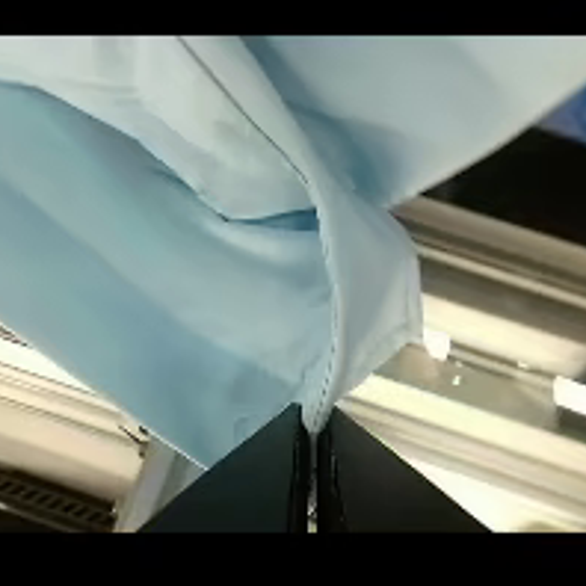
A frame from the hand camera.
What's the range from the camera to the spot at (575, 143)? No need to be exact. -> 7 inches
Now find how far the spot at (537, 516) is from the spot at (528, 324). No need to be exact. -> 7 inches
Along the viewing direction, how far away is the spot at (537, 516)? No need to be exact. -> 15 inches
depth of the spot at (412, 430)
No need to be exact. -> 13 inches
